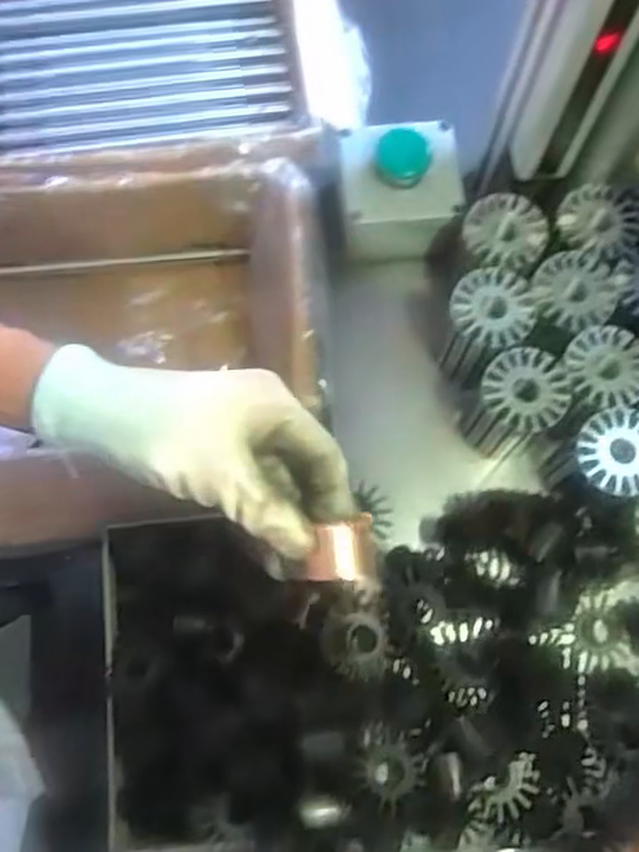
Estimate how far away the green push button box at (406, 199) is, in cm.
58.8
